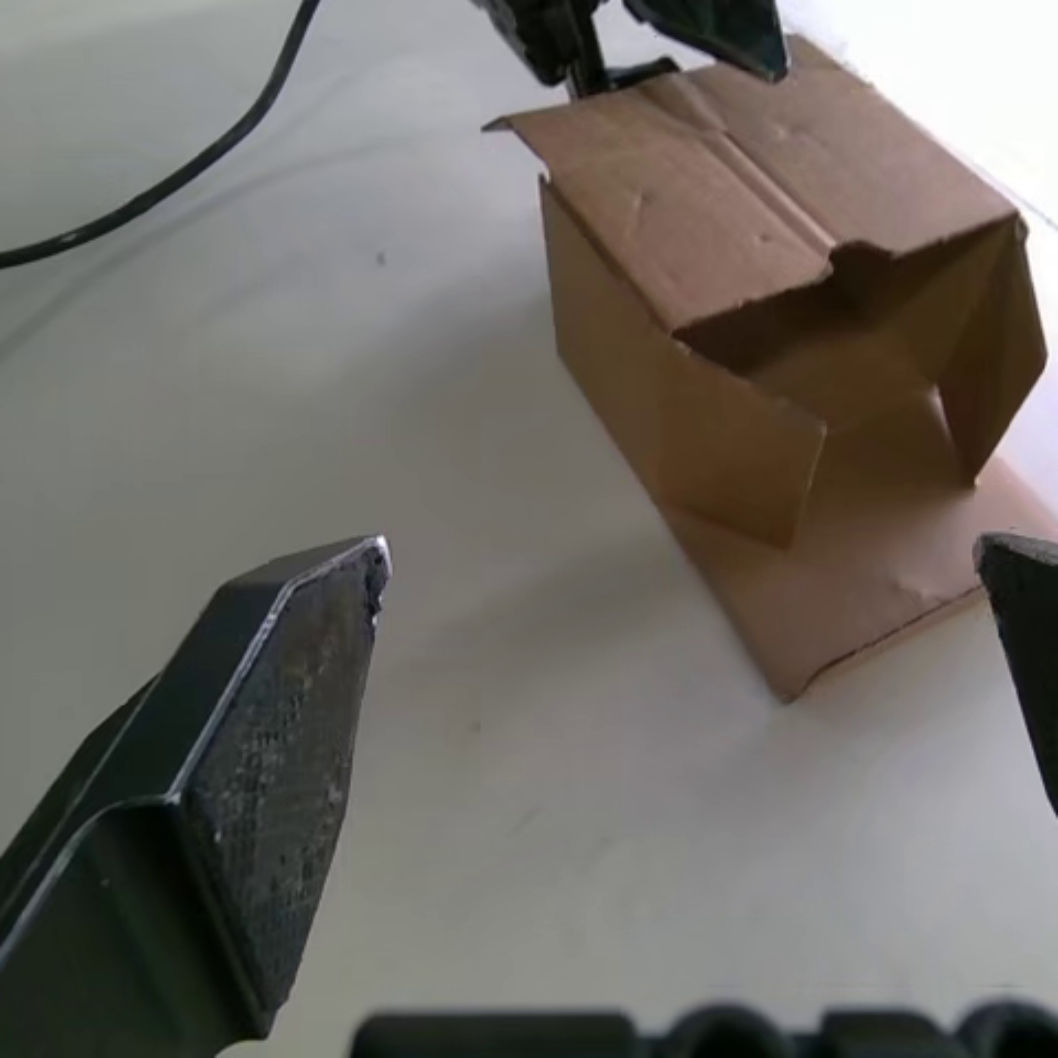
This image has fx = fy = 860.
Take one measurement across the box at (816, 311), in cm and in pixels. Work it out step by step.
Real size ≈ 11.7 cm
Edges: (609, 431), (1007, 203)
Apparent size = sqrt((1007 - 609)^2 + (431 - 203)^2) = 459 px
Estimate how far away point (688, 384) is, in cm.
19.3
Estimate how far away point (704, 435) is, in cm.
20.5
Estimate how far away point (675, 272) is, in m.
0.195
